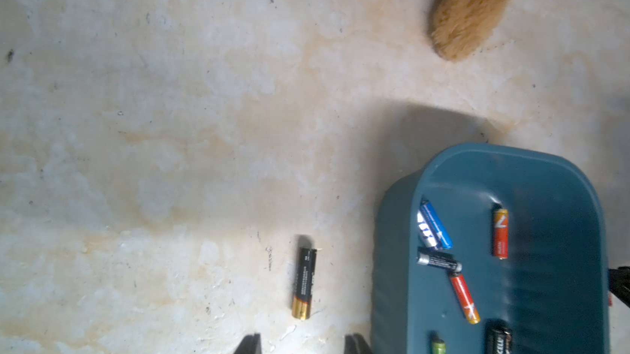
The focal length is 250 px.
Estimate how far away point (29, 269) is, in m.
0.160
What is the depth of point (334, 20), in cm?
21.9
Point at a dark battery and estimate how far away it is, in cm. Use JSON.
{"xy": [307, 260], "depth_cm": 18.6}
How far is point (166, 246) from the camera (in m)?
0.178
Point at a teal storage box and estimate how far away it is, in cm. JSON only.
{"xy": [542, 289], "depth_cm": 21.8}
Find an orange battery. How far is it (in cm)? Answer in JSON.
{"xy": [502, 213], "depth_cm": 23.3}
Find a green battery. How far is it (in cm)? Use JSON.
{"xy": [437, 344], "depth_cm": 21.1}
